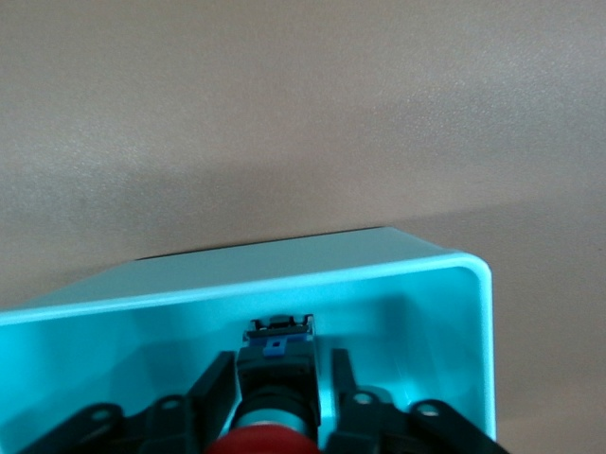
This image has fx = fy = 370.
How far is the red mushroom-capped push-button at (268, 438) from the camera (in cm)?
10.1
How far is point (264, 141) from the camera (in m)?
0.155
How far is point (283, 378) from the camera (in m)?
0.125
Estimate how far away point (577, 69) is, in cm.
14.8
